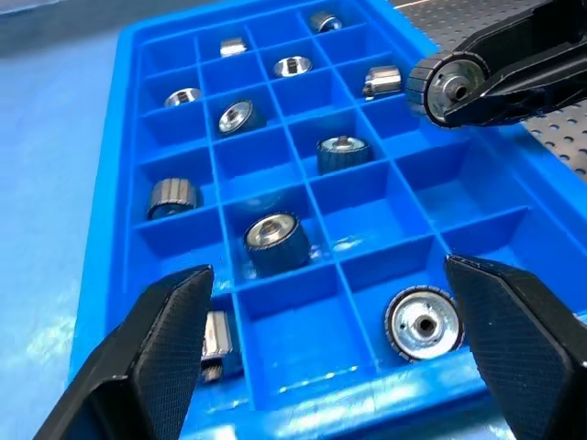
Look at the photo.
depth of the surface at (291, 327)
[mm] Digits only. 190
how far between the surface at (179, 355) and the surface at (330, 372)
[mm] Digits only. 115
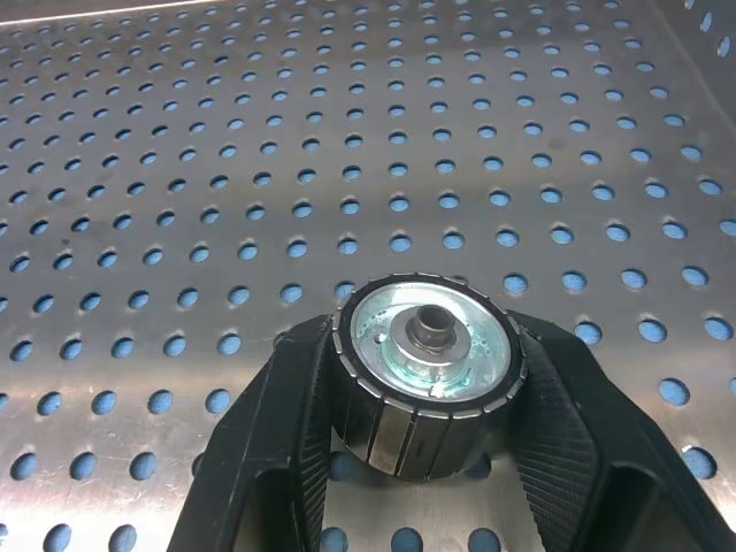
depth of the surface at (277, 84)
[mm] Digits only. 202
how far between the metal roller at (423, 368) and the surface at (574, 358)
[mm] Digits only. 25
